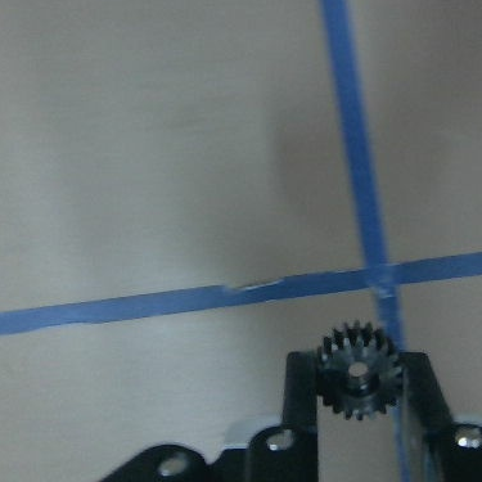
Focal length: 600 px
Side to side, the width of the gear at 360,369 is about 2 cm.
